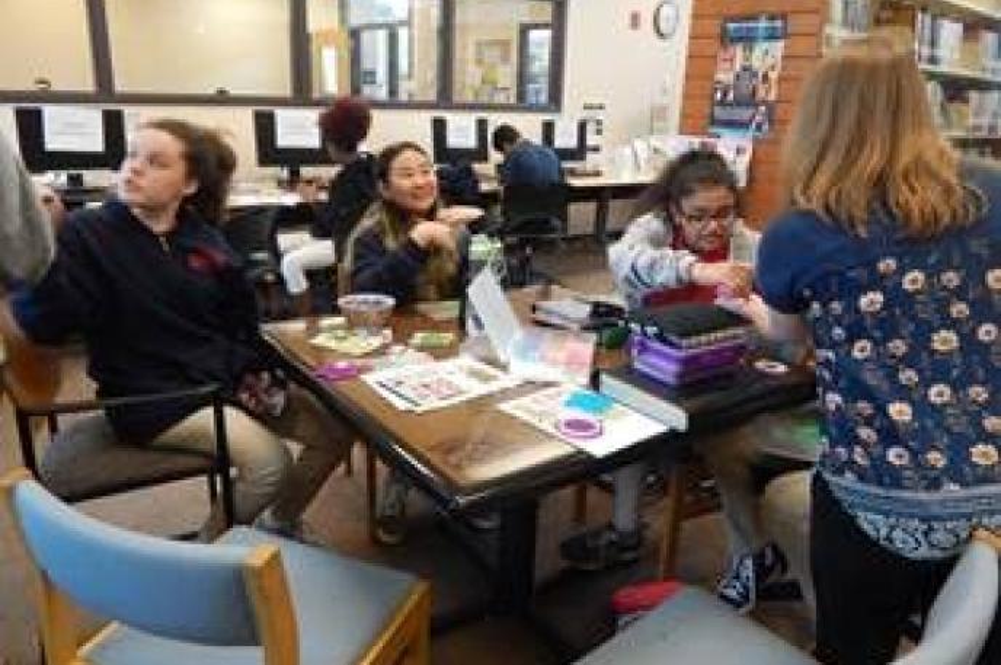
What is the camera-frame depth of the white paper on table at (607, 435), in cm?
132.9
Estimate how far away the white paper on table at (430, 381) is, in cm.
147.1
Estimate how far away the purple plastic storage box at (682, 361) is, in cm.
142.5
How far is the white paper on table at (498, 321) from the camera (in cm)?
163.0
